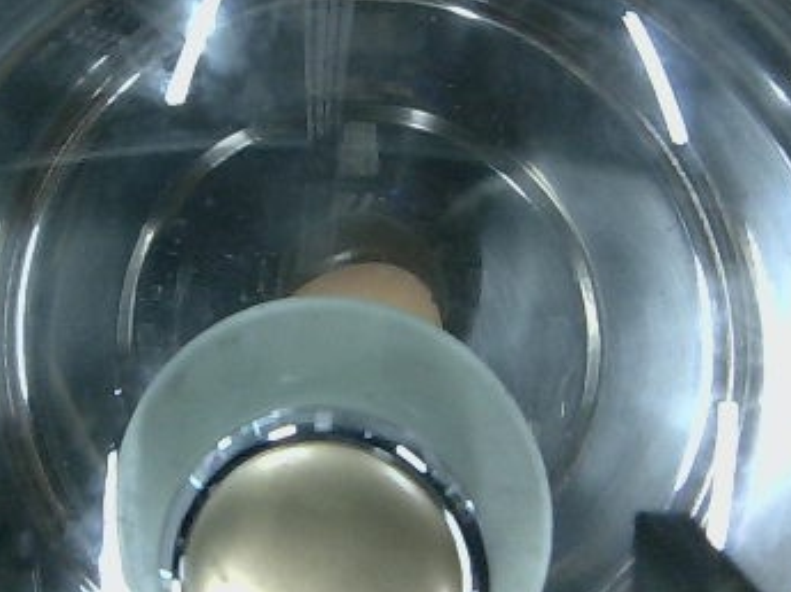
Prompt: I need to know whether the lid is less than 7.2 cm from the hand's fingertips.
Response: No

